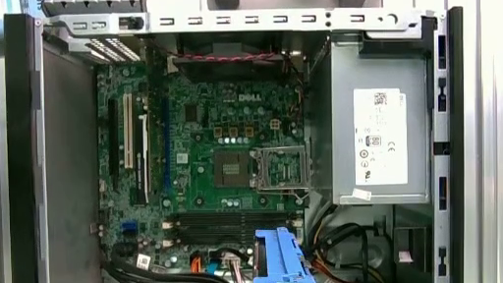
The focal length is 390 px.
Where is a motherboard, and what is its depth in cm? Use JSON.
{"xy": [203, 161], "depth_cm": 45.7}
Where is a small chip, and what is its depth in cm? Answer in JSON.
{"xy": [181, 156], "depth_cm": 45.7}
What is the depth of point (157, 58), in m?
0.414
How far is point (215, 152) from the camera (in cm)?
45.6
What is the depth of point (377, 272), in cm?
45.7
